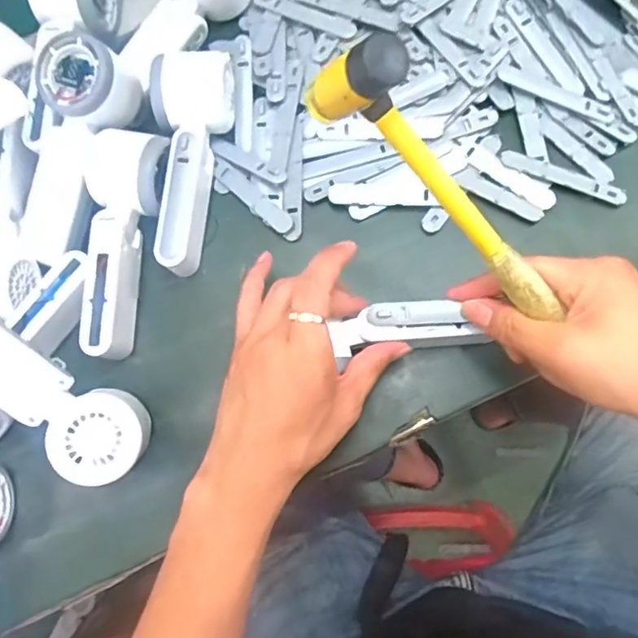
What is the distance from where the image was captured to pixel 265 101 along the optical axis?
1.438 feet

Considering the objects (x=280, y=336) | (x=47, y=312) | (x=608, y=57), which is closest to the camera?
(x=280, y=336)

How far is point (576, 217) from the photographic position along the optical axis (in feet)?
1.35

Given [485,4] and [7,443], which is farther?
[485,4]

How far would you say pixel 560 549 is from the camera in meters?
0.53

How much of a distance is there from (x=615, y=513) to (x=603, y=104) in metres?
0.37

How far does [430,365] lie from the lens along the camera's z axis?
1.299 ft

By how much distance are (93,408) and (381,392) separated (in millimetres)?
192

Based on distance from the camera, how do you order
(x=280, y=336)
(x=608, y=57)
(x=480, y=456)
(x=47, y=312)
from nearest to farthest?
(x=280, y=336) < (x=47, y=312) < (x=608, y=57) < (x=480, y=456)

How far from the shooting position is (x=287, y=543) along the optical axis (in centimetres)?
56.5

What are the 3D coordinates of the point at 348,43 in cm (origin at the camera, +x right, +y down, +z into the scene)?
(2.3, -21.7, 43.9)

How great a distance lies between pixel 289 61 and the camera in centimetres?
44.2

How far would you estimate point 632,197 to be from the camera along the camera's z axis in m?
0.41

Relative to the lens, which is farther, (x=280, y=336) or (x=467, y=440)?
(x=467, y=440)

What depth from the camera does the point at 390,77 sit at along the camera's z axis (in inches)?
9.37

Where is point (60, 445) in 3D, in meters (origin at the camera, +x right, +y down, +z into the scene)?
(-0.163, 0.080, 0.351)

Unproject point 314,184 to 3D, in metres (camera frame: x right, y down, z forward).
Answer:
(-0.003, -0.104, 0.430)

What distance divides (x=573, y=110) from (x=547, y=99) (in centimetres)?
2.1

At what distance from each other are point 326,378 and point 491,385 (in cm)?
14.0

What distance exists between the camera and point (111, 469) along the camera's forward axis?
35.6 cm

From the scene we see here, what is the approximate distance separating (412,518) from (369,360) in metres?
0.68

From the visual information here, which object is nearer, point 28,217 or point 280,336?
point 280,336

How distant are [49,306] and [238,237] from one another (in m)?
0.14
